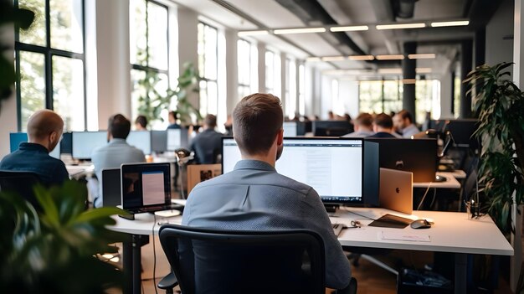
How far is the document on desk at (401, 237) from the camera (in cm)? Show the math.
Endpoints: (378, 234), (430, 237)
Actual span ≈ 24.2 cm
Span in the image = √((430 − 378)² + (237 − 234)²) = 52 px
Focal length ≈ 520 px
Depth = focal length × actual span / span in the image = 520 × 24.2 / 52 = 242.0 cm
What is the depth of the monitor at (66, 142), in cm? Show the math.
Endpoints: (66, 132), (66, 154)
Actual span ≈ 26.5 cm
Span in the image = 154 − 132 = 22 px
Depth = focal length × actual span / span in the image = 520 × 26.5 / 22 = 626.4 cm
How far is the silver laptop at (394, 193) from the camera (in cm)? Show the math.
Endpoints: (396, 169), (396, 211)
Actual span ≈ 24.5 cm
Span in the image = 211 − 169 = 42 px
Depth = focal length × actual span / span in the image = 520 × 24.5 / 42 = 303.3 cm
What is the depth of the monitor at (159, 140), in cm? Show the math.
Endpoints: (158, 130), (158, 153)
Actual span ≈ 35.4 cm
Span in the image = 153 − 130 = 23 px
Depth = focal length × actual span / span in the image = 520 × 35.4 / 23 = 800.3 cm
